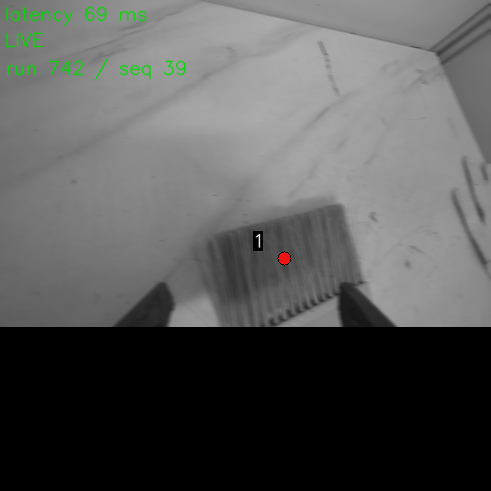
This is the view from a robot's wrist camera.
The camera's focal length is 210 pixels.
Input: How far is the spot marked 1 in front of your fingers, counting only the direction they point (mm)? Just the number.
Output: 47
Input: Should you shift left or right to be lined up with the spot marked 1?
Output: right
